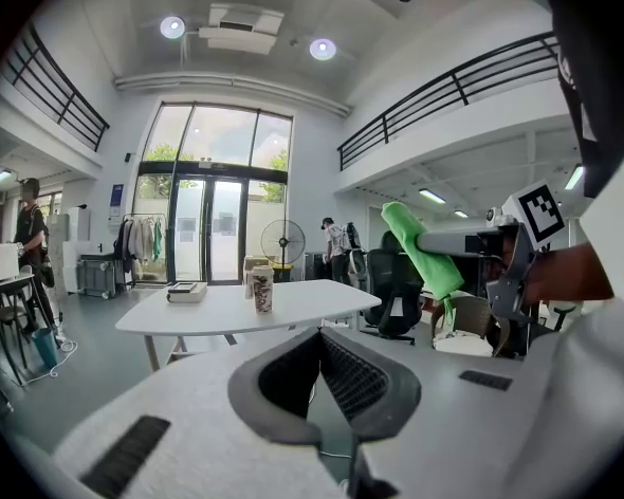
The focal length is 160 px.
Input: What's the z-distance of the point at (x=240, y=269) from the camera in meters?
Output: about 3.46 m
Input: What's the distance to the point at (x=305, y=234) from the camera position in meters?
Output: about 3.71 m
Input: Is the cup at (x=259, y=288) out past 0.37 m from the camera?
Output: yep
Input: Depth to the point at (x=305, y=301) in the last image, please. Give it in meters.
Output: about 0.78 m
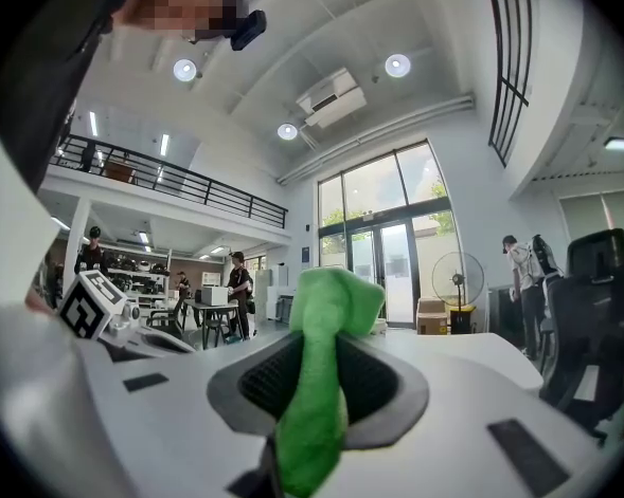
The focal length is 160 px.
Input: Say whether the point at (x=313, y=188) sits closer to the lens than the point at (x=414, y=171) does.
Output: nope
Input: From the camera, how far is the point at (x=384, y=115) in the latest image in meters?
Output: about 3.43 m
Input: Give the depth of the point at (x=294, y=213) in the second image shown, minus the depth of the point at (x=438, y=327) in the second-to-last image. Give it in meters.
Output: 3.48 m
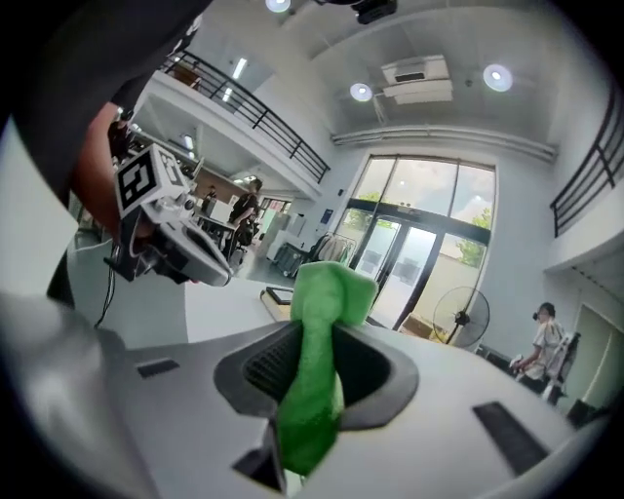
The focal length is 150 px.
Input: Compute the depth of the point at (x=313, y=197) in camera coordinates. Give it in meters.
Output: about 4.55 m
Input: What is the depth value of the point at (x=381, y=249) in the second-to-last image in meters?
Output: about 3.59 m
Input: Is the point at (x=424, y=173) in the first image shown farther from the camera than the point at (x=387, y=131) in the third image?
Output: nope
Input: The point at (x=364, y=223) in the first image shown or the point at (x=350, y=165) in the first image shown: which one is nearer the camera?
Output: the point at (x=350, y=165) in the first image shown
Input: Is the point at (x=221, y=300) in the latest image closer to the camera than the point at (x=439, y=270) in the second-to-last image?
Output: yep
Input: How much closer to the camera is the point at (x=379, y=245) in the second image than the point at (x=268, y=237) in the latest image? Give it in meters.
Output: 1.28 m
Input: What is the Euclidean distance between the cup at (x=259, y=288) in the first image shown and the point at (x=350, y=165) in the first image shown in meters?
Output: about 3.70 m
